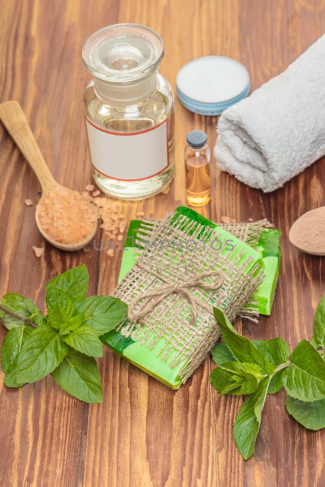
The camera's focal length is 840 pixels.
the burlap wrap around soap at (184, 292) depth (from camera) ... 50.1 centimetres
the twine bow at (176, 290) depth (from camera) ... 50.4 centimetres
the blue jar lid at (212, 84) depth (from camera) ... 62.9 centimetres
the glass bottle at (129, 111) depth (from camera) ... 55.1 centimetres
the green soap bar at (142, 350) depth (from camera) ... 49.4 centimetres
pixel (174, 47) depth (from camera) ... 66.8 centimetres
